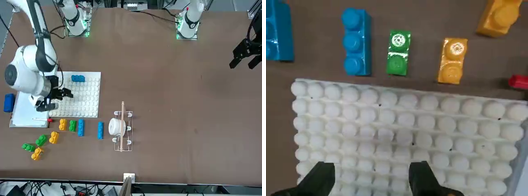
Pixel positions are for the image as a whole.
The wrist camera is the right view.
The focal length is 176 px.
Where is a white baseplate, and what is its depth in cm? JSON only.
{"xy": [464, 136], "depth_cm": 27.5}
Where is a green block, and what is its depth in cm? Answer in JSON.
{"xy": [397, 52], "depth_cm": 24.7}
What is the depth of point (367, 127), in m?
0.295
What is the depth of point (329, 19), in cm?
29.9
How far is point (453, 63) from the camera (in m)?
0.239
